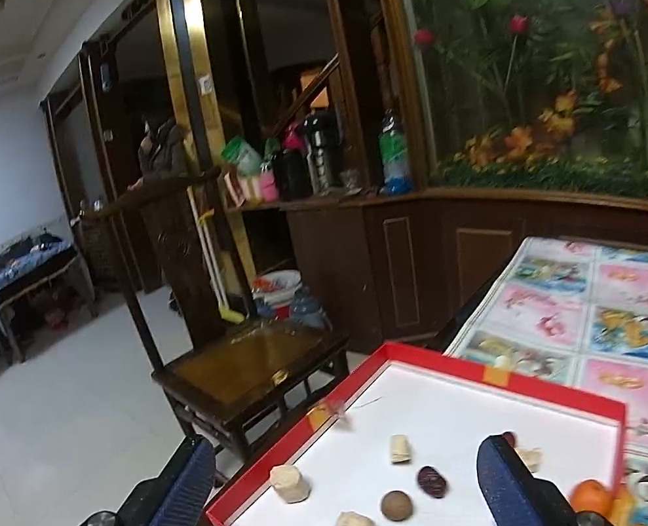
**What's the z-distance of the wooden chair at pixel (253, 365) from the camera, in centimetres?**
Maybe 104.8 cm.

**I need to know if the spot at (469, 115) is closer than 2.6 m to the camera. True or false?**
True.

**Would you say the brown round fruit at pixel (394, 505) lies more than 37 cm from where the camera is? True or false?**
False.

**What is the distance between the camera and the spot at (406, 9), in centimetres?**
That's 139.9 cm.

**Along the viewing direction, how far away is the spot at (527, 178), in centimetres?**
It's 136.0 cm away.

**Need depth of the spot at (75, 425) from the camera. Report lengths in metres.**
That's 1.736 m.

